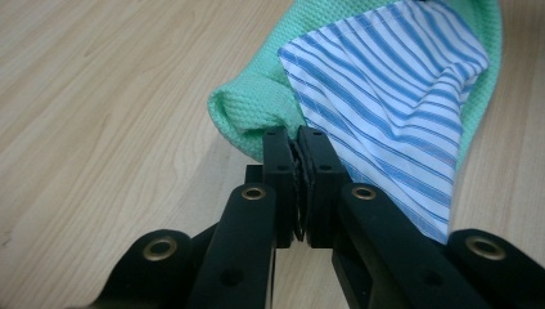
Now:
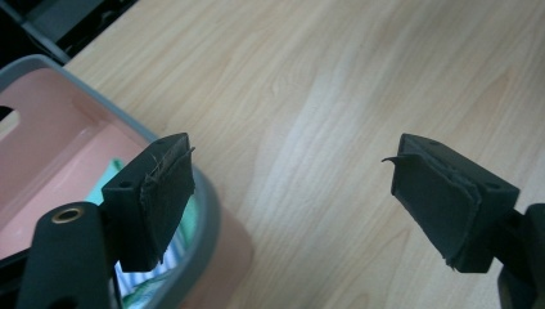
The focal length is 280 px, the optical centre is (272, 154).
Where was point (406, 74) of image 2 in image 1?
hidden
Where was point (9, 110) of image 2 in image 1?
out of view
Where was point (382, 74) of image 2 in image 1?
hidden
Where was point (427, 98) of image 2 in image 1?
hidden
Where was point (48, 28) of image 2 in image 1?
out of view
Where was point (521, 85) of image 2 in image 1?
[470, 154]
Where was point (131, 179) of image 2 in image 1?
on the gripper
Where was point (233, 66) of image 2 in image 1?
[114, 127]
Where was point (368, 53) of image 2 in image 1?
hidden
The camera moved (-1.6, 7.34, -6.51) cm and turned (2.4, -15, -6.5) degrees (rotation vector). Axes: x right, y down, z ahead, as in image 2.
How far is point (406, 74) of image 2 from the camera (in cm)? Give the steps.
Same point in image 1: hidden, so can't triangulate
Depth by eye ≈ 23.3 cm
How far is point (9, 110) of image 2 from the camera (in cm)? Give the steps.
Same point in image 1: out of view, so can't triangulate
Depth by eye ≈ 26.4 cm
